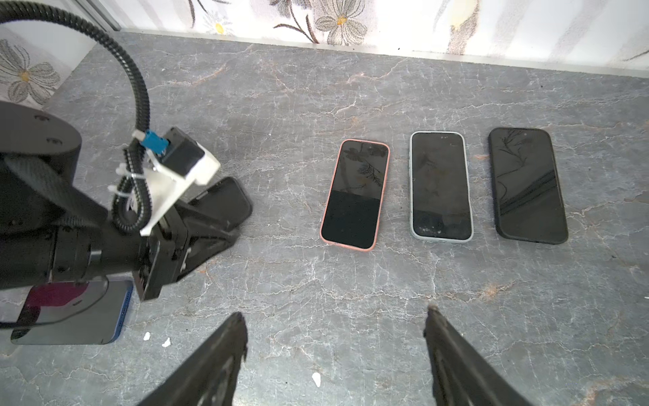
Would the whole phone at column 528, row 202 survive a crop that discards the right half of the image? No
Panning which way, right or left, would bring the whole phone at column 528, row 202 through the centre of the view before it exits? Right
